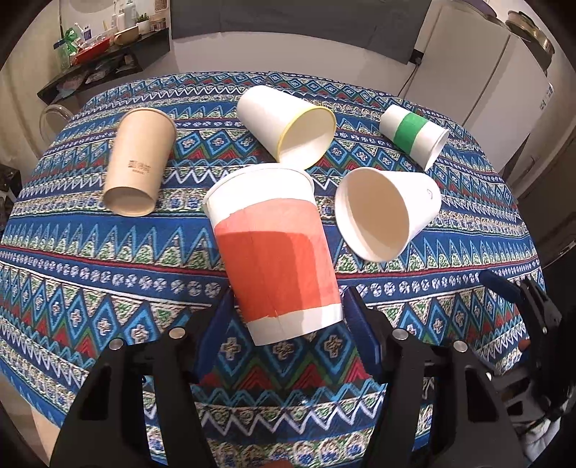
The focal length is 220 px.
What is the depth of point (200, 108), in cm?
26.8
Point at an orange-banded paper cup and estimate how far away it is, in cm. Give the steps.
Pixel: (261, 210)
Edges: (225, 267), (324, 234)
Size in pixels = sqrt((324 - 225)^2 + (267 - 234)^2) = 104 px
Actual size ≈ 5.5 cm
Depth = focal length * actual size / size in pixels = 220 * 5.5 / 104 = 11.6 cm
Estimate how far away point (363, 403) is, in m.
0.123
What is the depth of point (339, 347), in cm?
14.5
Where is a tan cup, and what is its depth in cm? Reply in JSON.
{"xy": [147, 132], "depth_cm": 15.2}
